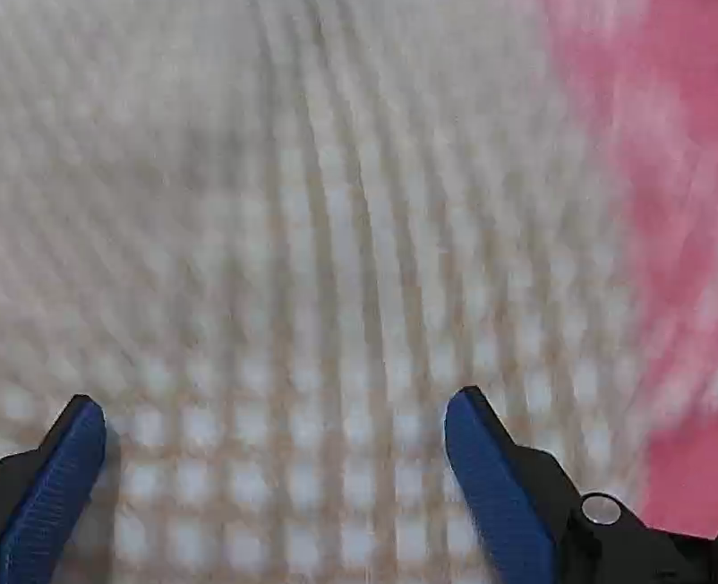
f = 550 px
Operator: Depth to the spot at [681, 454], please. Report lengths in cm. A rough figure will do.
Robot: 15 centimetres
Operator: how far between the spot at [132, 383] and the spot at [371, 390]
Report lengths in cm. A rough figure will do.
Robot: 6 centimetres
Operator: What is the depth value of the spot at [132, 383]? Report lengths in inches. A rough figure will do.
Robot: 5 inches
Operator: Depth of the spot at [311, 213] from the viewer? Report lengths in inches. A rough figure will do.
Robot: 6 inches
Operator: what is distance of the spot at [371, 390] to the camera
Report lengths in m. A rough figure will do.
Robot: 0.13 metres
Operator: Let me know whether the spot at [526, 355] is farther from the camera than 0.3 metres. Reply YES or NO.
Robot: NO
